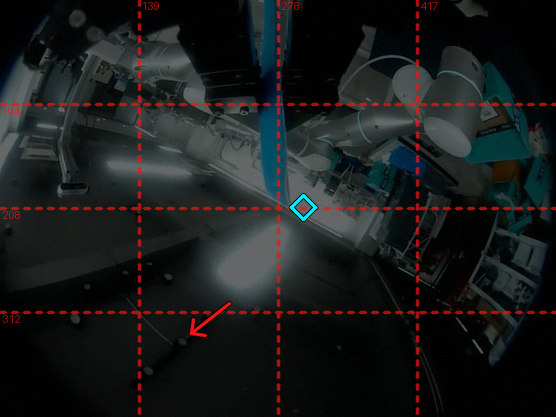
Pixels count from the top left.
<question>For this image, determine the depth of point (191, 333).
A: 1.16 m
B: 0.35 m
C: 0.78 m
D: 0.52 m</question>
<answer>A: 1.16 m</answer>
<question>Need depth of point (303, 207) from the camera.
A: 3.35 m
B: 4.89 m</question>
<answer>B: 4.89 m</answer>
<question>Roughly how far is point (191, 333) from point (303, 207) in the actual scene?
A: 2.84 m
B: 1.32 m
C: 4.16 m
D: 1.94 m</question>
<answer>C: 4.16 m</answer>
